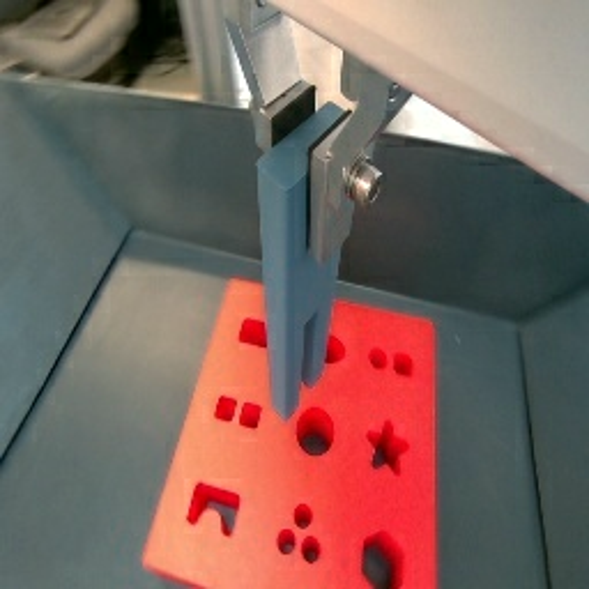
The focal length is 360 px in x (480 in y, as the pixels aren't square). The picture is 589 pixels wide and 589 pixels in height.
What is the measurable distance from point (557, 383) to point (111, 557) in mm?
458

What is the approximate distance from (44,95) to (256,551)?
0.474 metres

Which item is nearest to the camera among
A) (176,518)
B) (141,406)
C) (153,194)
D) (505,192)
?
(176,518)

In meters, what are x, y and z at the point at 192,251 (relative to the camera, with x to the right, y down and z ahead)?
(-0.135, -0.045, 0.506)

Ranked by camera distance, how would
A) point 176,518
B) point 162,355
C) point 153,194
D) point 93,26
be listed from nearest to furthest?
point 176,518
point 162,355
point 153,194
point 93,26

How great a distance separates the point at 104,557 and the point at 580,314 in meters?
0.512

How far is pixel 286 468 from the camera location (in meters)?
0.317

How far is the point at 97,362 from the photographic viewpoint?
428 millimetres

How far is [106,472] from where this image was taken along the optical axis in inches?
14.51

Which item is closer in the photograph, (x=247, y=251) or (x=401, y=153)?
(x=401, y=153)

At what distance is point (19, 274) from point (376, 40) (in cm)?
47.6

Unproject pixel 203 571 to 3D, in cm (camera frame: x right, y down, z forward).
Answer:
(-6.7, 16.5, 28.1)

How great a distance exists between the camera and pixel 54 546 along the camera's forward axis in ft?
1.108

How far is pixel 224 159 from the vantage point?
17.16 inches

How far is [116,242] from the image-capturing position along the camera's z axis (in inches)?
19.87

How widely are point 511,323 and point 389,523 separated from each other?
26.6 centimetres

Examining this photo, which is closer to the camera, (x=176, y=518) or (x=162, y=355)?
(x=176, y=518)

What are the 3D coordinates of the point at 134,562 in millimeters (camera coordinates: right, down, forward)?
(-142, 187, 330)

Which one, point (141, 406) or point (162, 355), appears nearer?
point (141, 406)

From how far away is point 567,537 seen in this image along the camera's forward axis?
0.309m

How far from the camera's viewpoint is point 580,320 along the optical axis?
0.372 meters

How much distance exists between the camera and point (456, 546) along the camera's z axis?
32.9 centimetres

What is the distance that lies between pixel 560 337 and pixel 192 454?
0.392 m
